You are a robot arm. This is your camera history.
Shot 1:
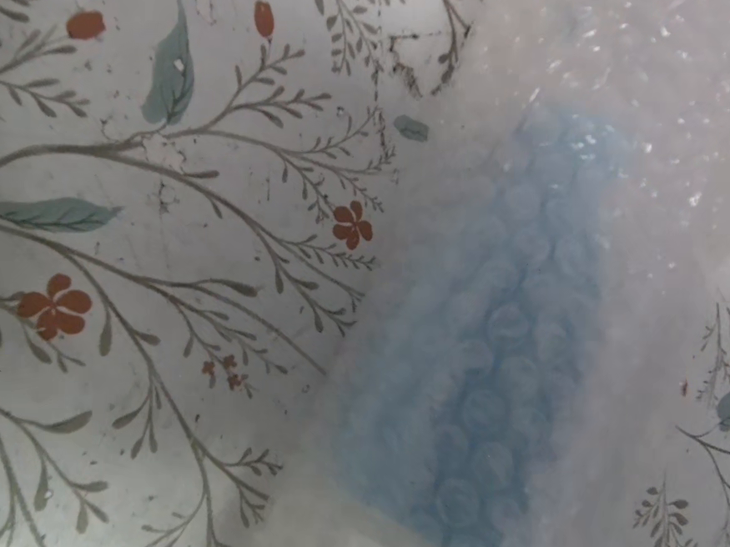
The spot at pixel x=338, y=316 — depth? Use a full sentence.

The spot at pixel x=338, y=316 lies at roughly 178 mm from the camera.

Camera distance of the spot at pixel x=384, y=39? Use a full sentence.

The z-distance from the camera to the spot at pixel x=384, y=39 is 184 mm.

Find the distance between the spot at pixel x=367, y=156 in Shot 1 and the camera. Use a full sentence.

The depth at the spot at pixel x=367, y=156 in Shot 1 is 182 mm.

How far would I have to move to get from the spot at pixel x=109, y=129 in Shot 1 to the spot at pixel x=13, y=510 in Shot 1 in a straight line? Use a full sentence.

The distance of the spot at pixel x=109, y=129 in Shot 1 from the spot at pixel x=13, y=510 in Shot 1 is about 93 mm.

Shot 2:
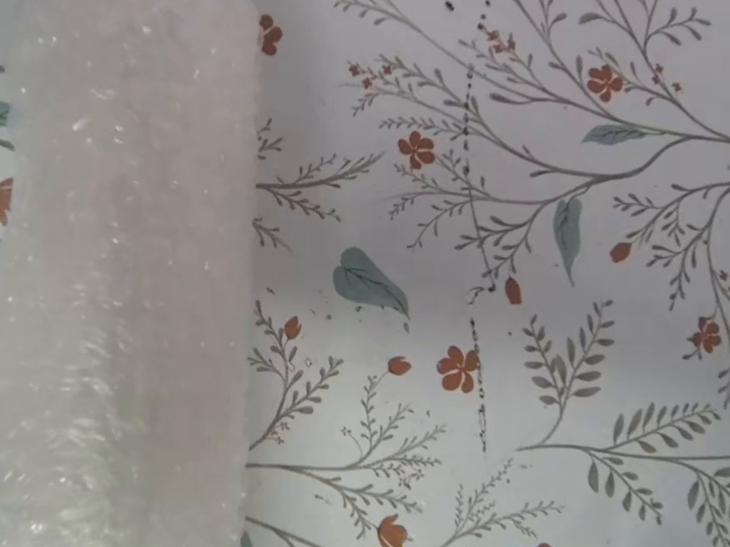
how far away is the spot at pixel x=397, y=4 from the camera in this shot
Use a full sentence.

From where the picture was taken, the spot at pixel x=397, y=4 is about 234 mm away.

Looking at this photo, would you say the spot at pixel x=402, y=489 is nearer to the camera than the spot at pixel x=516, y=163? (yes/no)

yes

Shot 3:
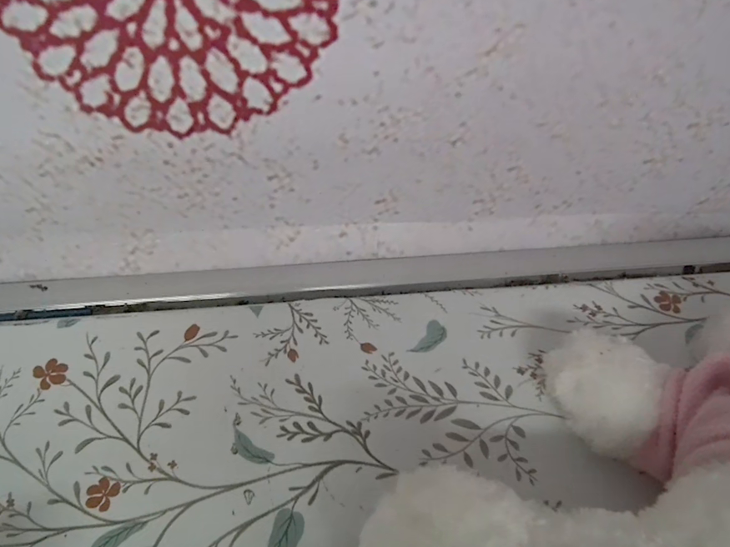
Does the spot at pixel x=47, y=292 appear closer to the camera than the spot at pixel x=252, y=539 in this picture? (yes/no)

no

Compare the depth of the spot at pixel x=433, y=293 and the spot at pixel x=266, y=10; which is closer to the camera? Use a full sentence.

Out of the spot at pixel x=433, y=293 and the spot at pixel x=266, y=10, closest to the camera is the spot at pixel x=266, y=10.

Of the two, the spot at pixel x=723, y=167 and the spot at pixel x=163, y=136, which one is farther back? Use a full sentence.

Depth comparison of the spot at pixel x=723, y=167 and the spot at pixel x=163, y=136: the farther is the spot at pixel x=723, y=167.

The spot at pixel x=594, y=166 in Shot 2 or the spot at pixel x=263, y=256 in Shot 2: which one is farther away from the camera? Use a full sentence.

Of the spot at pixel x=594, y=166 in Shot 2 and the spot at pixel x=263, y=256 in Shot 2, the one farther from the camera is the spot at pixel x=594, y=166 in Shot 2.

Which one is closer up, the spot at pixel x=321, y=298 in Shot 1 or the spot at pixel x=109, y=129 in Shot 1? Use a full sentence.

Of the spot at pixel x=321, y=298 in Shot 1 and the spot at pixel x=109, y=129 in Shot 1, the shallower in depth is the spot at pixel x=109, y=129 in Shot 1.

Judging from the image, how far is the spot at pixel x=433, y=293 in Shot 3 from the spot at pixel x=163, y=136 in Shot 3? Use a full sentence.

The 3D distance between the spot at pixel x=433, y=293 in Shot 3 and the spot at pixel x=163, y=136 in Shot 3 comes to 187 mm.

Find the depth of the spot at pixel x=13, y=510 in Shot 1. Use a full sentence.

The range from the camera to the spot at pixel x=13, y=510 in Shot 1 is 129 mm.

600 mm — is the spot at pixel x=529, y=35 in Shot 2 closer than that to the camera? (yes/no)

yes

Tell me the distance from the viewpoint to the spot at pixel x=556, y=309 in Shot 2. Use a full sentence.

From where the picture was taken, the spot at pixel x=556, y=309 in Shot 2 is about 233 mm away.

